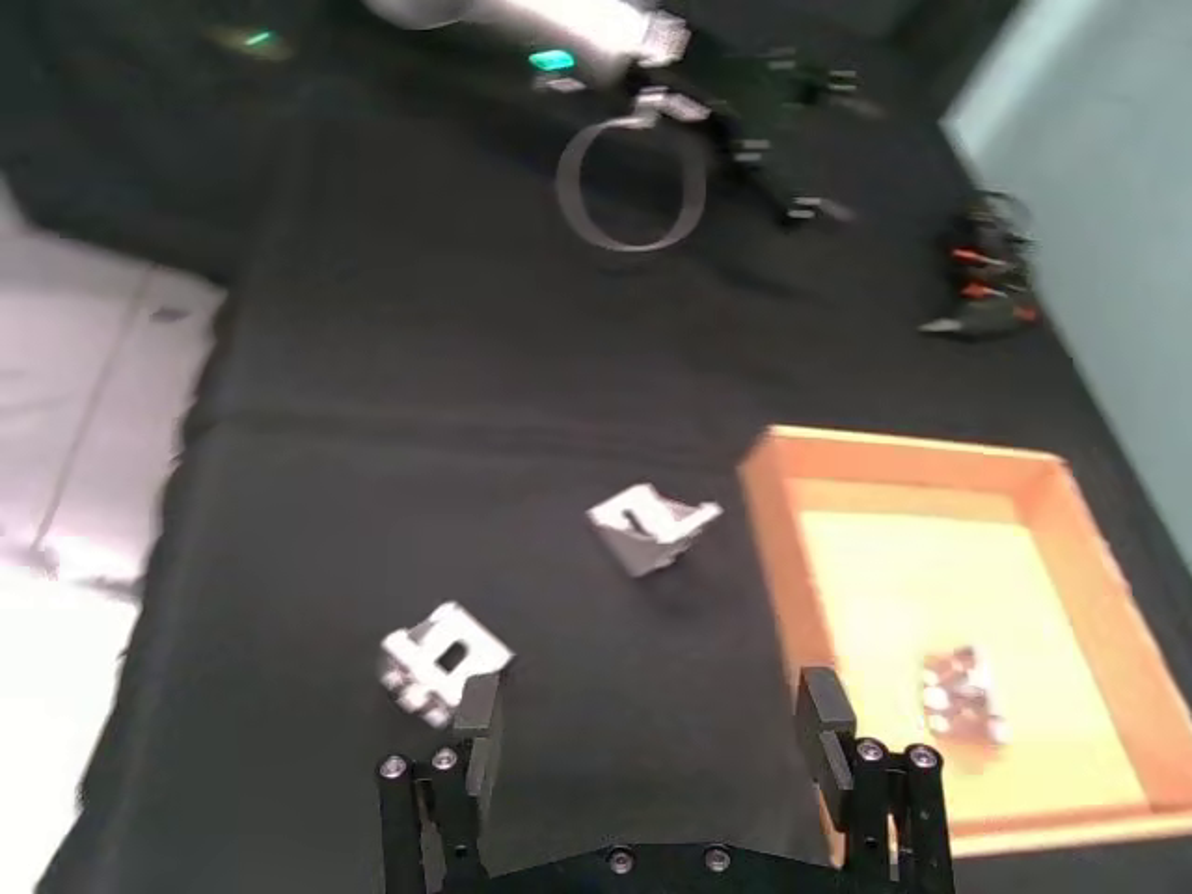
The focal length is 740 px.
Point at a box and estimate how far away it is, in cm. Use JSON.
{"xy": [907, 550], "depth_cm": 41.3}
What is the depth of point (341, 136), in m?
0.452
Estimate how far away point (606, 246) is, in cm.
47.2
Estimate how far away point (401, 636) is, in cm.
26.0
